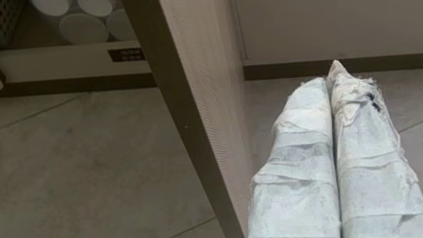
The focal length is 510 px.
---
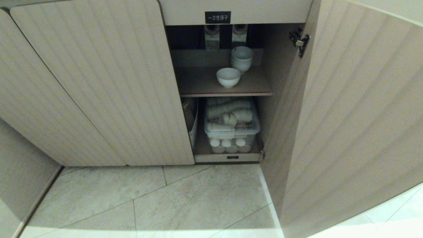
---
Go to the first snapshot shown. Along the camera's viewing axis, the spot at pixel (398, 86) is 865 mm out.
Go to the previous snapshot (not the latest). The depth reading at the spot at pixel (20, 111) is 992 mm.
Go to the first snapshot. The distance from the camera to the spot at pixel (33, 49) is 912 mm.
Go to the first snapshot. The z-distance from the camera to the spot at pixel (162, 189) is 841 mm.
